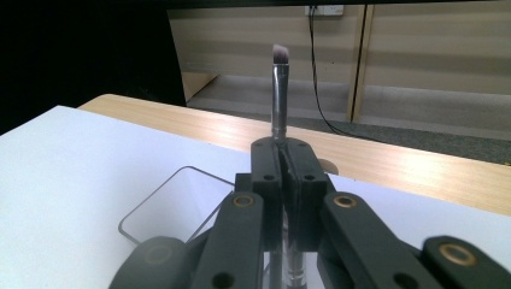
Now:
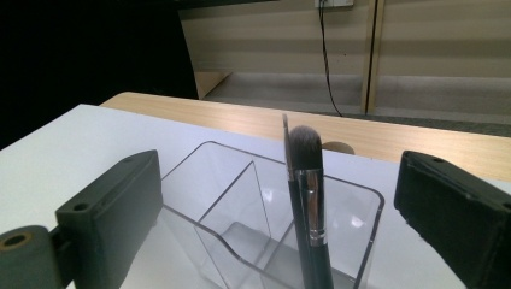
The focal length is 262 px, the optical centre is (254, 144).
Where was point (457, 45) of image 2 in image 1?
[440, 59]
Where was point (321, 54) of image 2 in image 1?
[309, 61]
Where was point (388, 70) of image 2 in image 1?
[374, 80]
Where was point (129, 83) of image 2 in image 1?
[113, 83]
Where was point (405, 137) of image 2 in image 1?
[388, 157]
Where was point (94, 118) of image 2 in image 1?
[71, 122]
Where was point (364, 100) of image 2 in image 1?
[350, 108]
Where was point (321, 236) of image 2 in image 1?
[298, 277]
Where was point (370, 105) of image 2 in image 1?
[356, 113]
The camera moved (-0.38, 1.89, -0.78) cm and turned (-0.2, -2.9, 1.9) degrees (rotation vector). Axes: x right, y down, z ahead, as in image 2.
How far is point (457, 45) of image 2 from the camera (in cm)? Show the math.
Match in image 1: (440, 59)
Lens distortion: small
Without the rotation = (440, 59) rotated by (0.2, 2.9, -1.9) degrees = (458, 48)
Shift in y = 48 - 45 = 3 px, too small to triangulate
Estimated depth ≈ 109.7 cm
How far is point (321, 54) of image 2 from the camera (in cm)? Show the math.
Match in image 1: (309, 61)
Lens distortion: small
Without the rotation = (309, 61) rotated by (0.2, 2.9, -1.9) degrees = (320, 57)
Shift in y = 57 - 54 = 3 px, too small to triangulate
Estimated depth ≈ 135.9 cm
